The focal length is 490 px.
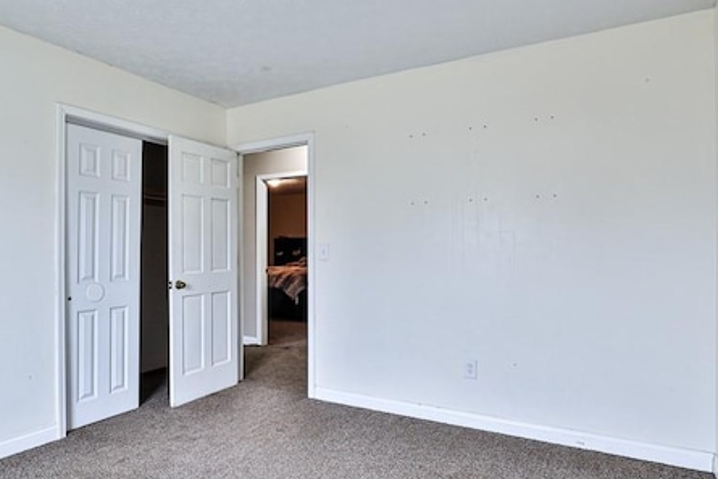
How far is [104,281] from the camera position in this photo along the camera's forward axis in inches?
119

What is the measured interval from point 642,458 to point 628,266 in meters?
1.01

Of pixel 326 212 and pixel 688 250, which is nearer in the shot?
pixel 688 250

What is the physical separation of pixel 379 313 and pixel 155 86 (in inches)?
89.9

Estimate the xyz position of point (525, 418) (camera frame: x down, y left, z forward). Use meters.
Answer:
(1.07, -0.97, 3.01)

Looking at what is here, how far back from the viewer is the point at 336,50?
3.00m

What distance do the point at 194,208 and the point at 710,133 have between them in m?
3.09

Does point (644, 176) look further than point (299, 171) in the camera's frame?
No

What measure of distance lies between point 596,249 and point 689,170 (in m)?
0.56

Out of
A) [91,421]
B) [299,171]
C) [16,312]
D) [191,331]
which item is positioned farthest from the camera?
[299,171]

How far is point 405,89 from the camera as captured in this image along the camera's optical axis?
3.39 metres

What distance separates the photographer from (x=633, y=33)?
9.25 feet

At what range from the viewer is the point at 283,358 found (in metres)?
4.85

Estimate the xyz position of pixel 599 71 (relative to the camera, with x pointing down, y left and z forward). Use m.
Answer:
(-0.91, -1.29, 2.88)

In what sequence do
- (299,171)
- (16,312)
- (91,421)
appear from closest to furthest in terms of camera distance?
(16,312), (91,421), (299,171)

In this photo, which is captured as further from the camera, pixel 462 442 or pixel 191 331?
pixel 191 331

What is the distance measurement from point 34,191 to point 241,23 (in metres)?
1.49

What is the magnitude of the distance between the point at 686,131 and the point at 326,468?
2489 millimetres

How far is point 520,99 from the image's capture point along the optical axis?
121 inches

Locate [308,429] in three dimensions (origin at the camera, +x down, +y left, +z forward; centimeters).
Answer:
(118, 32, 296)

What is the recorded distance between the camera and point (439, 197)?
326 cm

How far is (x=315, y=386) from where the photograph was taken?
3611 millimetres

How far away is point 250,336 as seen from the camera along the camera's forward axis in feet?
18.2
